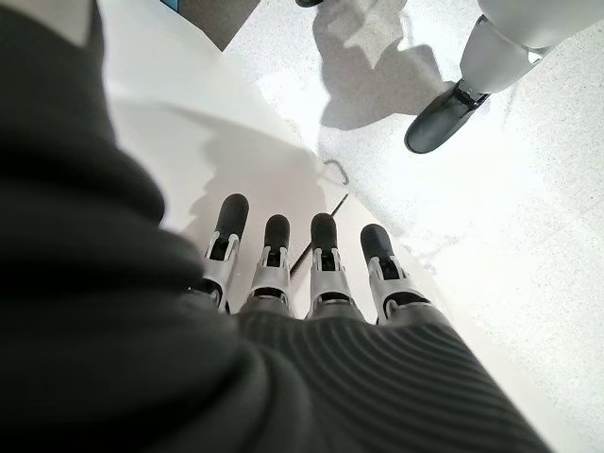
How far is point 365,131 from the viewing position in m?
0.531

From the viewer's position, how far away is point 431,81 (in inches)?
18.74

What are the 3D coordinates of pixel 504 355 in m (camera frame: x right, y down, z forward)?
(0.441, 0.246, 0.540)

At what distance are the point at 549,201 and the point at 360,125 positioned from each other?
0.342 meters

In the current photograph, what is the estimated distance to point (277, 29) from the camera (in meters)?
0.536

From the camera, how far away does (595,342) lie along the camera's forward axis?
1.585 feet

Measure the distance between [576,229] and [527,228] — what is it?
7.1 cm

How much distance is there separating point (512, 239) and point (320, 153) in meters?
0.379

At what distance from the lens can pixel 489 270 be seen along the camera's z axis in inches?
20.40

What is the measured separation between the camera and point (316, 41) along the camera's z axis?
0.519m

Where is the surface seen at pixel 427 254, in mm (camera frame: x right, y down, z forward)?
(290, 50, 544)

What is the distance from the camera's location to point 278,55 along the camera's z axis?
0.548 metres

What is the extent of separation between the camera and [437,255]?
1.770 ft

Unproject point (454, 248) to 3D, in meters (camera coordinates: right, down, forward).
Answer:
(0.333, 0.038, 0.528)

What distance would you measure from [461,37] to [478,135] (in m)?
0.159

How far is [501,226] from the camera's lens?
0.496 meters

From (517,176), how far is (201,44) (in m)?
0.572

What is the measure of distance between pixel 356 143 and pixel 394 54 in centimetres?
15.7
